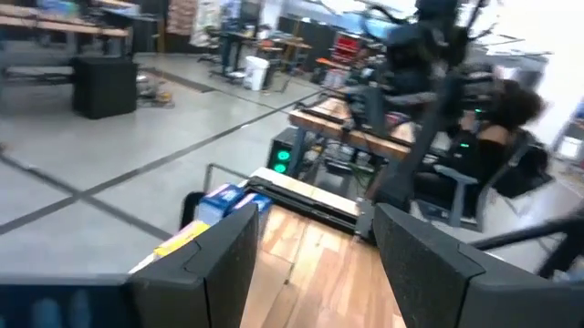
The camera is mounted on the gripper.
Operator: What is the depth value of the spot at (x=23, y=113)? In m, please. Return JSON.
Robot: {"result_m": 2.71}
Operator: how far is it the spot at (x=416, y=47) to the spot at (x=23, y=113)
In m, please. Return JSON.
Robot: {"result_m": 3.56}
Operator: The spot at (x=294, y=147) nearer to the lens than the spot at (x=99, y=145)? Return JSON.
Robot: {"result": true}
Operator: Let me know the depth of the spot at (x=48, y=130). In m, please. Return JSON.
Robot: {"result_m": 2.54}
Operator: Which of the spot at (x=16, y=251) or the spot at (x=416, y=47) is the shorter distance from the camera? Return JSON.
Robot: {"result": "spot at (x=416, y=47)"}
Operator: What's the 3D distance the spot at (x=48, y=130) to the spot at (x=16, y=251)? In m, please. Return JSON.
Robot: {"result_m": 1.54}
